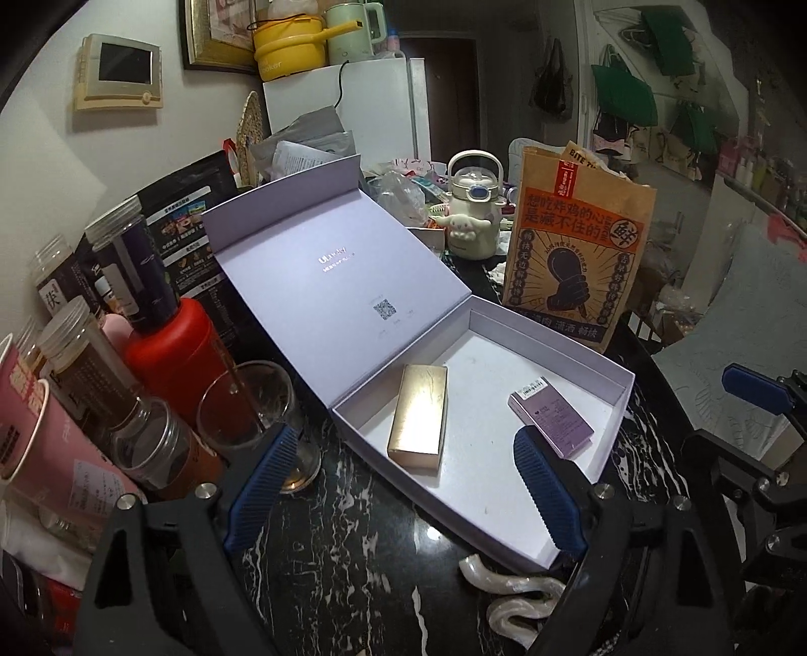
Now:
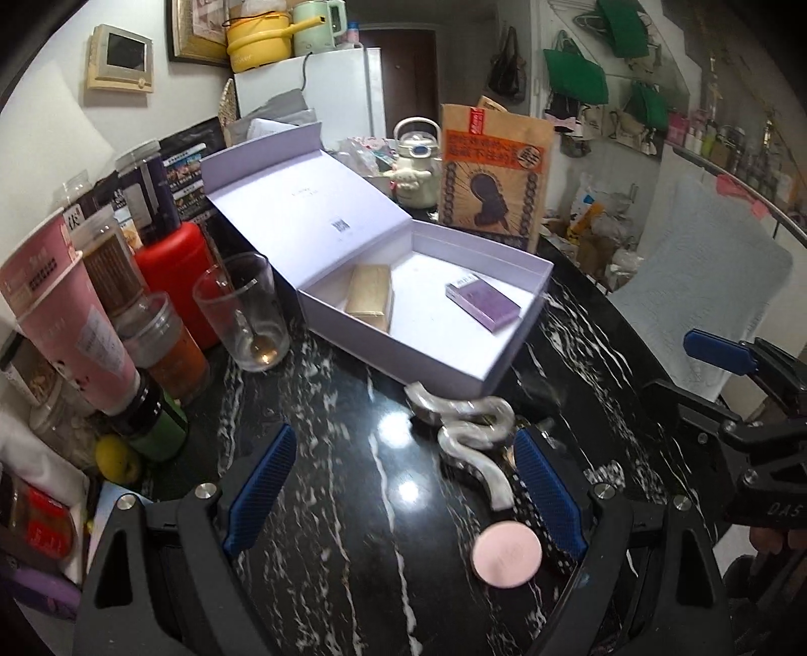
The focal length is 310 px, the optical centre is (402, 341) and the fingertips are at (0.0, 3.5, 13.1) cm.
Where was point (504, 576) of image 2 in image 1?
out of view
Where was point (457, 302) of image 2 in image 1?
[522, 417]
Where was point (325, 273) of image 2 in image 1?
[364, 382]
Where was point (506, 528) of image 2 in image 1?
out of view
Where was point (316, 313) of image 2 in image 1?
[353, 437]
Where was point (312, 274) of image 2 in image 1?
[347, 386]
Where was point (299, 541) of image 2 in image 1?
out of view
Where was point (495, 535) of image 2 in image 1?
out of view
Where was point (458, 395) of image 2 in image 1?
[516, 571]
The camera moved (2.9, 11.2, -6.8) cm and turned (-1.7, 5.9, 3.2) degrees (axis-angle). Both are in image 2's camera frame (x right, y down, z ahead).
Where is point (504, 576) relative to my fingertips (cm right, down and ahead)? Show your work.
Match in image 1: out of view, so can't triangulate
Estimated depth ≈ 15.6 cm
Right of the camera ≈ 6.8 cm
Down from the camera ≈ 15.8 cm
Offset = (right, down, depth) - fingertips = (6.8, 15.8, 15.6) - (0.0, 3.5, 13.1) = (6.8, 12.3, 2.5) cm
Between the fingers? no
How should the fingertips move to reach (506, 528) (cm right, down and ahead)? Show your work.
Match in image 1: out of view, so can't triangulate
Estimated depth ≈ 18.0 cm
Right of the camera ≈ 7.3 cm
Down from the camera ≈ 13.1 cm
Offset = (right, down, depth) - fingertips = (7.3, 13.1, 18.0) - (0.0, 3.5, 13.1) = (7.3, 9.6, 4.9) cm
Between the fingers? no
